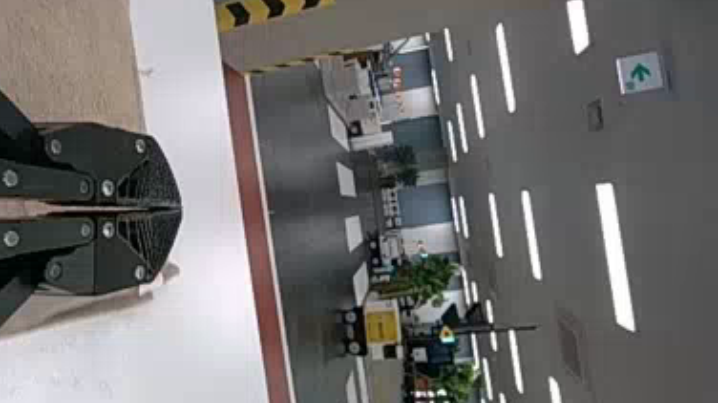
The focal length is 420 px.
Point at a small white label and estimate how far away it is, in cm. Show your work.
Pixel: (640, 73)
Edges: (637, 56), (644, 90)
Apparent size = √((644 - 637)² + (90 - 56)²) = 35 px
Real size ≈ 21.4 cm
Distance = focal length · real size / apparent size = 420 · 21.4 / 35 = 256.8 cm
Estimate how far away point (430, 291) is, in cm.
854.1
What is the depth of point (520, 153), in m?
5.863
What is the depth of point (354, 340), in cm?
529.1
